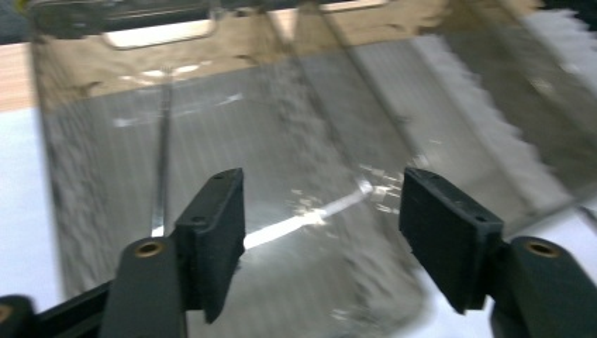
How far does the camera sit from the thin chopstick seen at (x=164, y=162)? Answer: The z-distance from the camera to the thin chopstick seen at (x=164, y=162) is 0.238 m.
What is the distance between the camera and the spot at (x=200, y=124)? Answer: The spot at (x=200, y=124) sits 0.259 m from the camera.
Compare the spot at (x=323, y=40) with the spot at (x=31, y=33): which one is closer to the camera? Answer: Of the spot at (x=323, y=40) and the spot at (x=31, y=33), the shallower in depth is the spot at (x=31, y=33).
